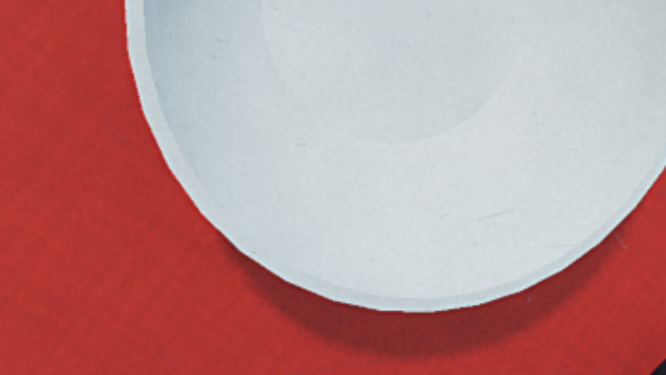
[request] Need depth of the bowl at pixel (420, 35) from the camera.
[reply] 20.1 centimetres.
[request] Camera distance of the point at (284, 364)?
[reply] 21.8 centimetres.
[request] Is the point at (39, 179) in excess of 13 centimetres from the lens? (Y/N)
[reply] Y.
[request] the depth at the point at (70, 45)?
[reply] 18.6 centimetres.
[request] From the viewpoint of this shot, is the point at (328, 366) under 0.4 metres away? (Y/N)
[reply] Y.
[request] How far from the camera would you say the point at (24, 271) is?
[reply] 19.7 centimetres.
